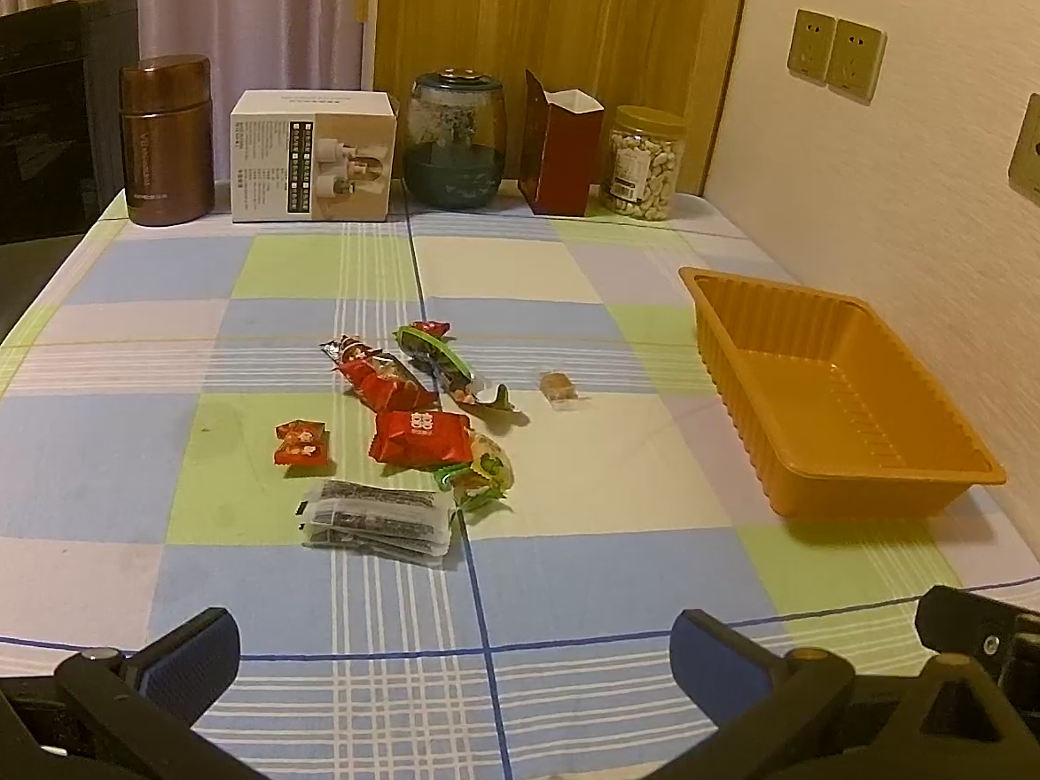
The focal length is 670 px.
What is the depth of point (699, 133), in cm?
84.7
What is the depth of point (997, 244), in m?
0.409
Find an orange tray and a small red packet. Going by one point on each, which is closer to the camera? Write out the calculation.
Orange tray: pixel (845, 426), depth ≈ 49.5 cm
Small red packet: pixel (407, 439), depth ≈ 41.0 cm
Depths: 41.0 < 49.5
Answer: small red packet
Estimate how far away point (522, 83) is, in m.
0.776
